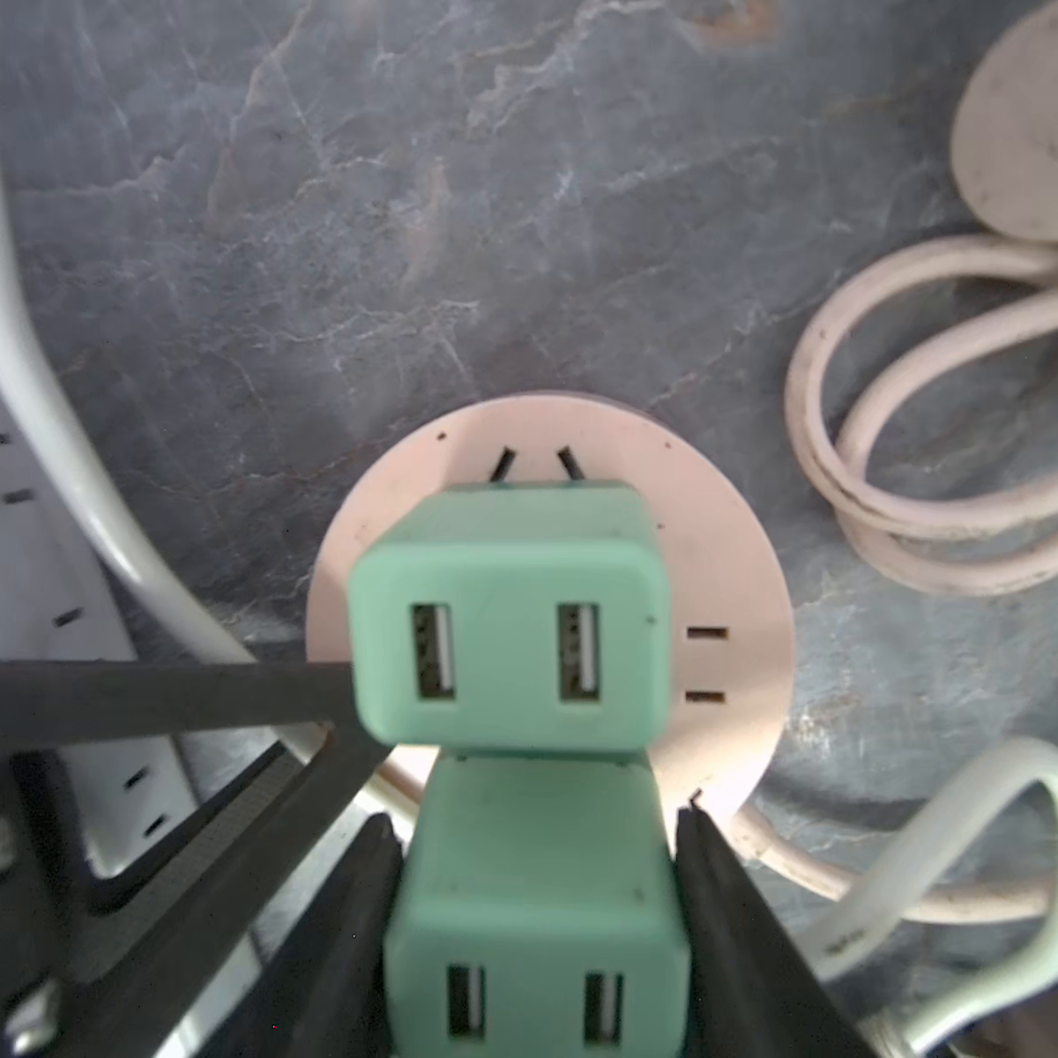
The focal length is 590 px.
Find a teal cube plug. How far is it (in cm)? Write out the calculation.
Pixel: (509, 597)
Opposite edges: (349, 618), (669, 618)
Size in pixels = 669 − 349 = 320 px
Physical size ≈ 4.3 cm
Depth = focal length × physical size / size in pixels = 590 × 4.3 / 320 = 7.9 cm
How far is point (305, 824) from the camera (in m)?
0.108
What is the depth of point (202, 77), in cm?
13.7
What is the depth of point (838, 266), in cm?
13.1
